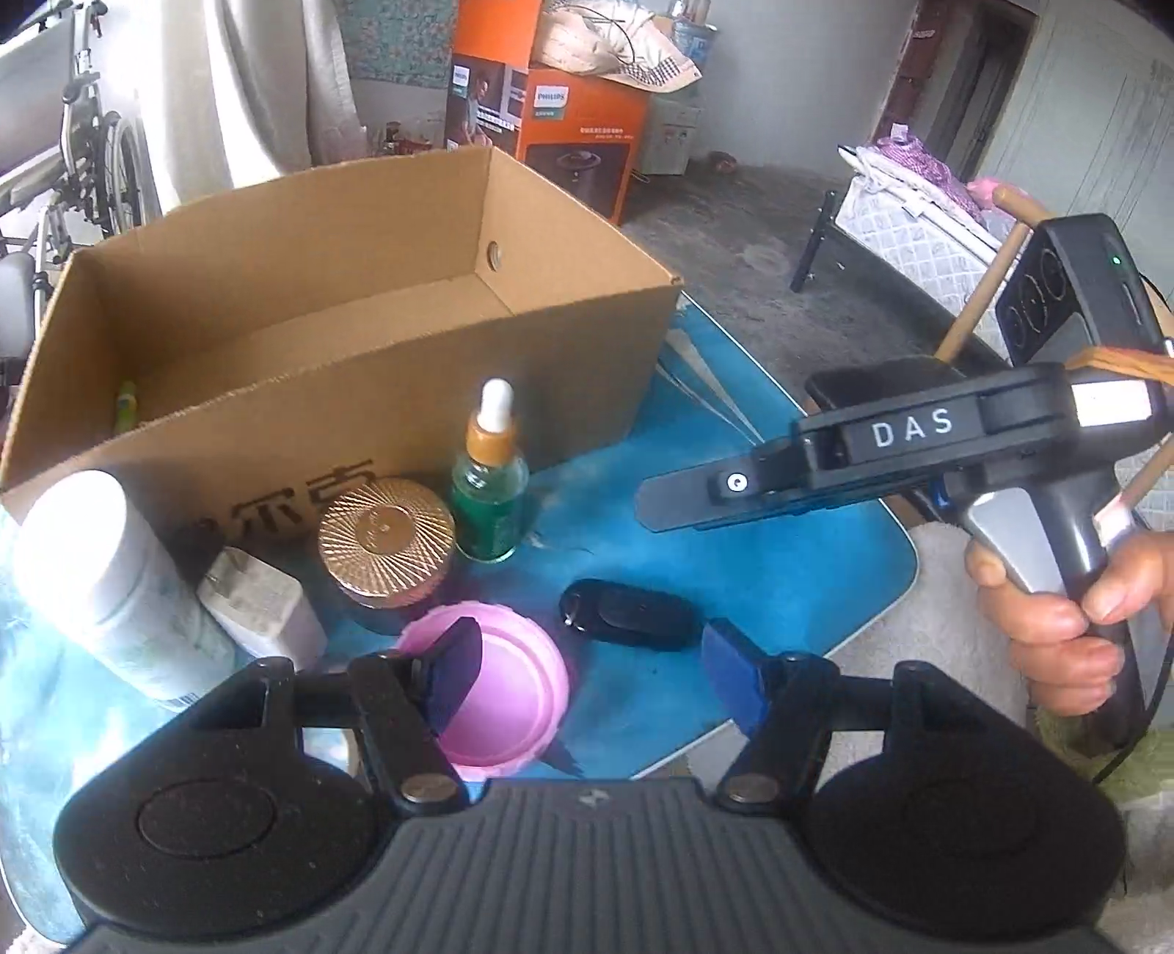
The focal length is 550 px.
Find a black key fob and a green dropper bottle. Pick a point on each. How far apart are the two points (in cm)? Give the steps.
Black key fob: at (628, 613), depth ≈ 25.3 cm
Green dropper bottle: at (487, 483), depth ≈ 23.0 cm
Offset across the image ≈ 8.5 cm
Depth offset = 25.3 − 23.0 = 2.3 cm
Straight-line distance = √(offset across the image² + depth offset²) = √(8.5² + 2.3²) = 8.8 cm
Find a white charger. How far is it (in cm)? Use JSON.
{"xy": [257, 601], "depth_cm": 18.3}
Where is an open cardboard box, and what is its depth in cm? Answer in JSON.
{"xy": [352, 323], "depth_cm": 36.5}
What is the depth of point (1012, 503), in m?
0.151
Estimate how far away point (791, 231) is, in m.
2.008
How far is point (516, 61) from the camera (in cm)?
105.6
